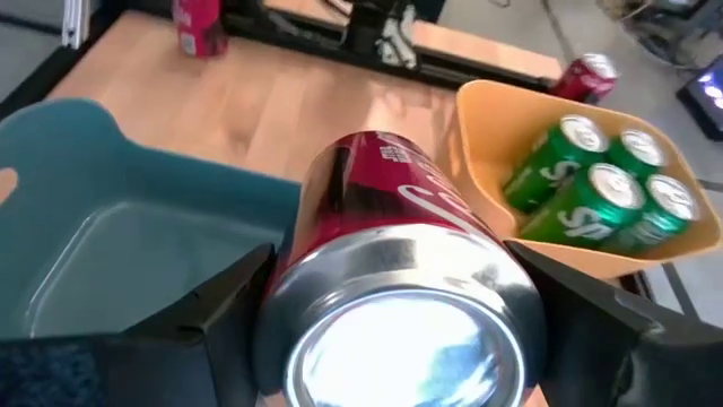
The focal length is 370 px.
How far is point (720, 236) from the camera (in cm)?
35.1
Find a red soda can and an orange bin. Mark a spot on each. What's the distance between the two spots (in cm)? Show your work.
Red soda can: pixel (585, 83), depth ~ 49.7 cm
Orange bin: pixel (508, 113), depth ~ 44.4 cm
Offset across the image ~ 14.0 cm
Depth offset = 49.7 - 44.4 = 5.3 cm
Straight-line distance = sqrt(offset across the image**2 + depth offset**2) = sqrt(14.0**2 + 5.3**2) = 15.0 cm
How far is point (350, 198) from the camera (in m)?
0.09
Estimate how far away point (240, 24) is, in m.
0.55
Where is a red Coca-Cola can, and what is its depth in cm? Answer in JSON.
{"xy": [400, 323], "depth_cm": 7.3}
